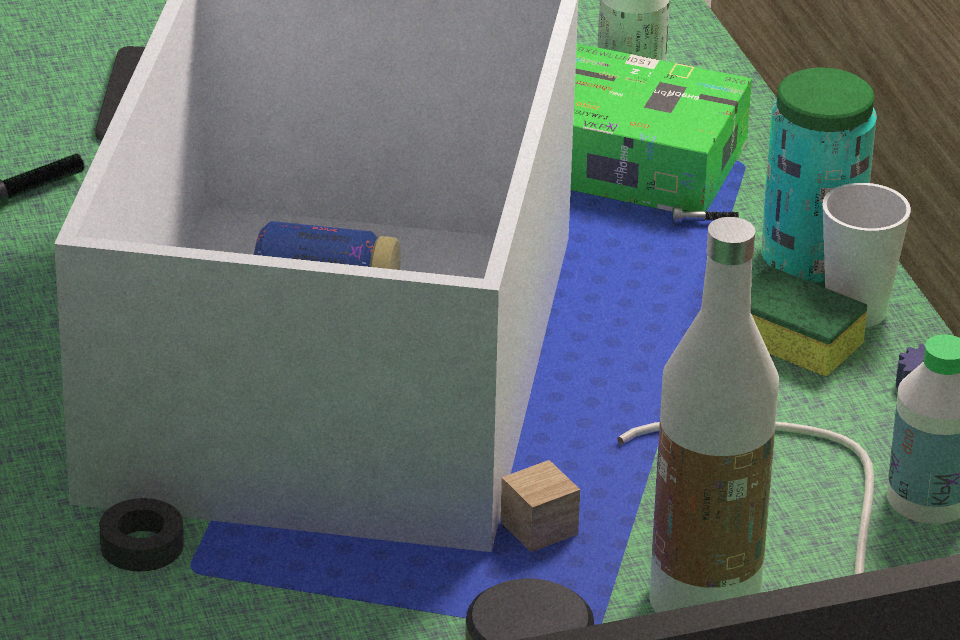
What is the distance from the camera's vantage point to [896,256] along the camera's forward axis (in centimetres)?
262.9

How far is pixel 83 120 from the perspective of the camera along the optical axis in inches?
113.50

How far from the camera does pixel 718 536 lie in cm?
231.3

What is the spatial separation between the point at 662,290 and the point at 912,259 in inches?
22.85

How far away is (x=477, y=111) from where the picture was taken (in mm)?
2685

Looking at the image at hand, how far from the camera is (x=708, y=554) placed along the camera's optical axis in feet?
7.617

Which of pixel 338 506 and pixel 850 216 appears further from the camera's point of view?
pixel 850 216

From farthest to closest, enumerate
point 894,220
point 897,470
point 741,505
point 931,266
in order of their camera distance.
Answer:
point 931,266, point 894,220, point 897,470, point 741,505

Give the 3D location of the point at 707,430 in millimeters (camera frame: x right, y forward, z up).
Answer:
(147, 2265, -71)

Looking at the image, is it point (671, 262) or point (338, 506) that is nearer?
point (338, 506)

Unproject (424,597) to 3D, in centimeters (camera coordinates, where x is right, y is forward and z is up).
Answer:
(-3.8, 238.5, -18.9)

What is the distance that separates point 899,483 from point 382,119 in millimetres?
518

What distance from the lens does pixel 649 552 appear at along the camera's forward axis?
2431 mm

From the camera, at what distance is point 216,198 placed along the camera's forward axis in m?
2.768

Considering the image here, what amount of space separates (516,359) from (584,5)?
2.206ft

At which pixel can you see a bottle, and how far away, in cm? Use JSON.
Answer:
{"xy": [928, 437], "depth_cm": 242.3}

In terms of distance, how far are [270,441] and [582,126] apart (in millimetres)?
494

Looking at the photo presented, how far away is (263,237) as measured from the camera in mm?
2615
